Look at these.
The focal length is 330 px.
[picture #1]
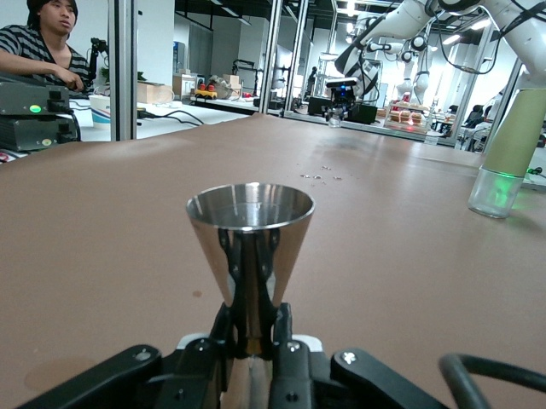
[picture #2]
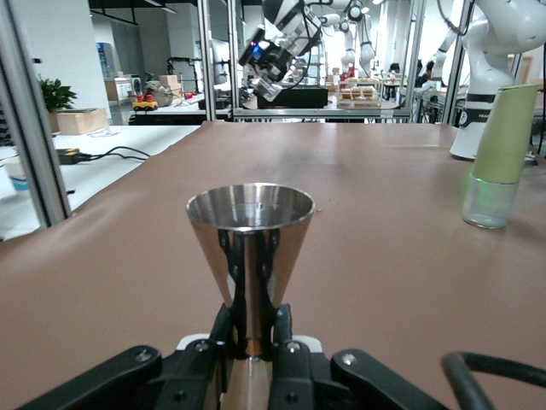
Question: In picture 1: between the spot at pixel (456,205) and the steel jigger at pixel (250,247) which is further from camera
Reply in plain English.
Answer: Measured from the camera, the farther of the spot at pixel (456,205) and the steel jigger at pixel (250,247) is the spot at pixel (456,205).

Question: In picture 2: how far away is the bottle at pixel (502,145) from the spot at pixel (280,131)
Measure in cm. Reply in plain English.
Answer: Straight-line distance, the spot at pixel (280,131) to the bottle at pixel (502,145): 101.9 centimetres.

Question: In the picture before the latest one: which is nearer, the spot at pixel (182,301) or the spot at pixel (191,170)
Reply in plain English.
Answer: Checking the spot at pixel (182,301) against the spot at pixel (191,170), the one with less depth is the spot at pixel (182,301).

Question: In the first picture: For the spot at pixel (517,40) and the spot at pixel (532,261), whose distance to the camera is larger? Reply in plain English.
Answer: Measured from the camera, the farther of the spot at pixel (517,40) and the spot at pixel (532,261) is the spot at pixel (517,40).

